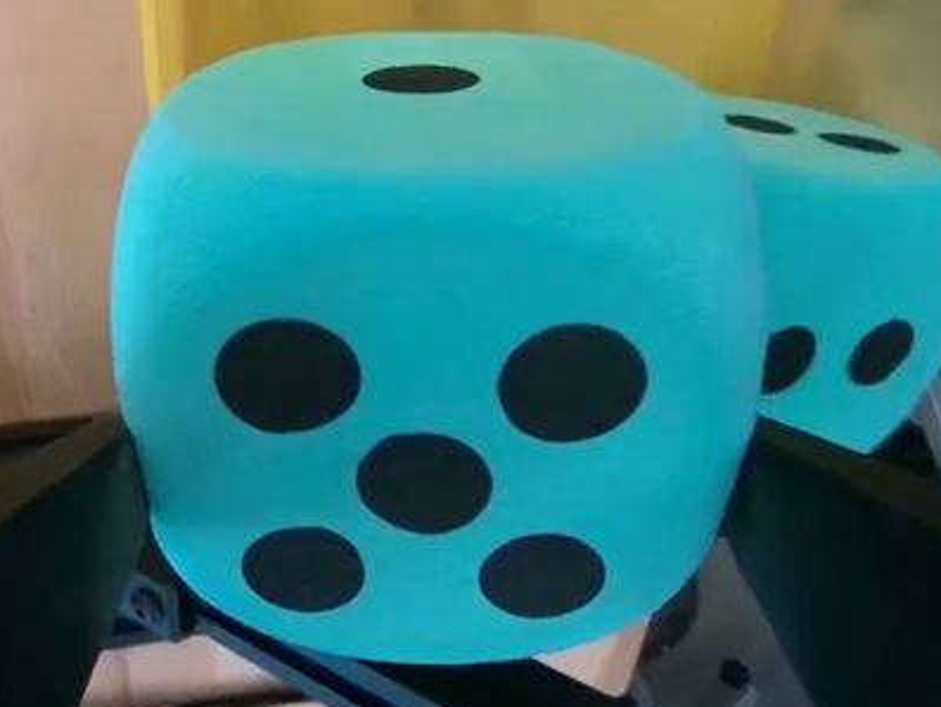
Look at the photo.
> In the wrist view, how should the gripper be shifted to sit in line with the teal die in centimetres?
0.3 centimetres left and 2.2 centimetres up.
